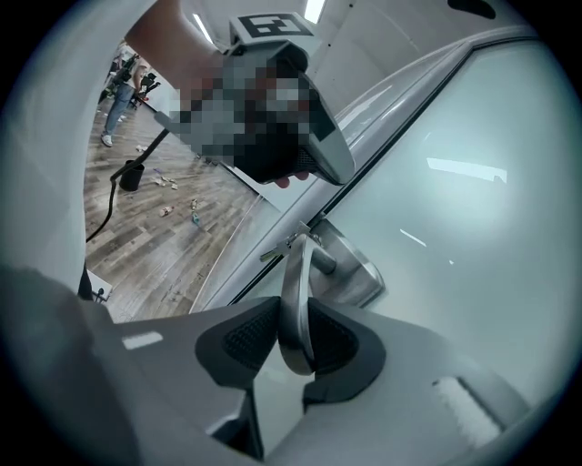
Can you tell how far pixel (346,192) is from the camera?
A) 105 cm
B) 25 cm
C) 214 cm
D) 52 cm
B) 25 cm
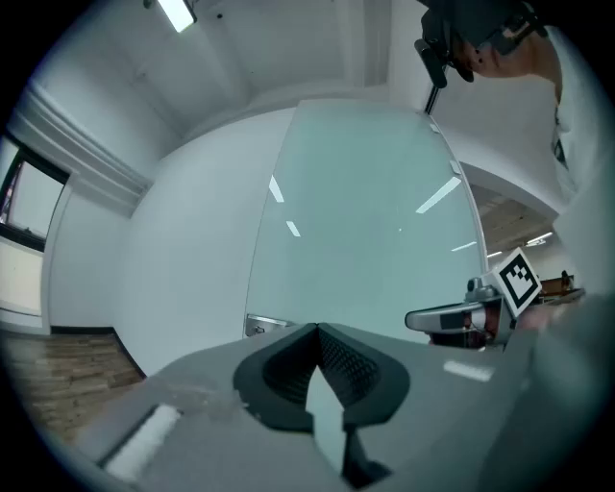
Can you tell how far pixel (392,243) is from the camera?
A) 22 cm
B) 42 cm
B) 42 cm
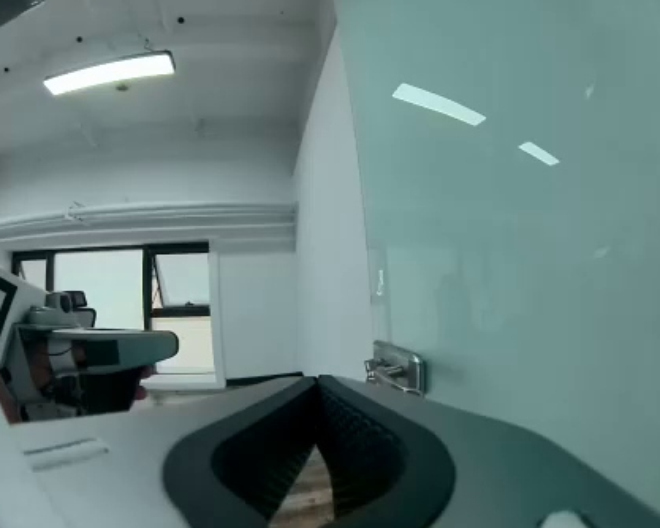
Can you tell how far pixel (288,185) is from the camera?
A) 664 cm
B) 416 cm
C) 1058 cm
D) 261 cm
D) 261 cm
